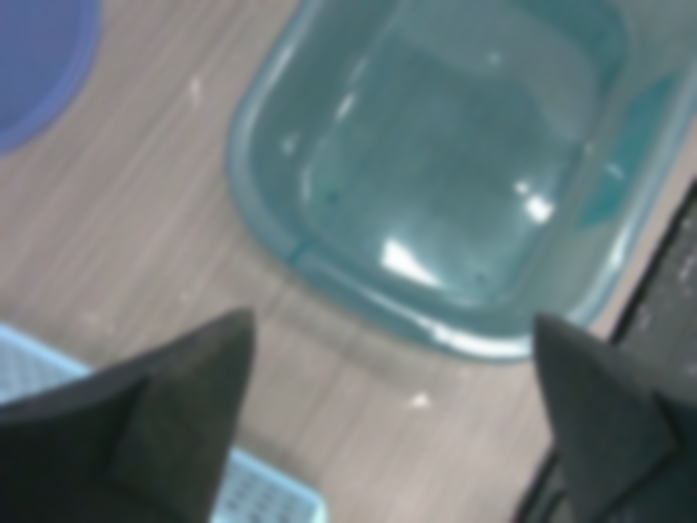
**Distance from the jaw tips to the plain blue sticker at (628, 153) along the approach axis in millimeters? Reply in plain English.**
Something like 189 mm.

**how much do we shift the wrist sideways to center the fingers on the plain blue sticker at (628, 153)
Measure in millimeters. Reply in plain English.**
I'd say 163 mm right.

